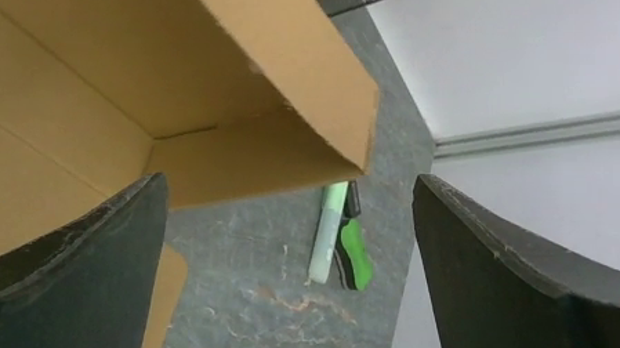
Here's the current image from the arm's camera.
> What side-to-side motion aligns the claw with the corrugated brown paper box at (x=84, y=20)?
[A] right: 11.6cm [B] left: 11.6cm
[B] left: 11.6cm
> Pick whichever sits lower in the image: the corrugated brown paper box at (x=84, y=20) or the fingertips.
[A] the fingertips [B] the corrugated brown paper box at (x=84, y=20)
[A] the fingertips
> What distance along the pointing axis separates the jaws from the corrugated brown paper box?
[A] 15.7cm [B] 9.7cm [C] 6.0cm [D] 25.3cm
[A] 15.7cm
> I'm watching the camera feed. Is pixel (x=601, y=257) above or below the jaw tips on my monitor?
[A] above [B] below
[B] below
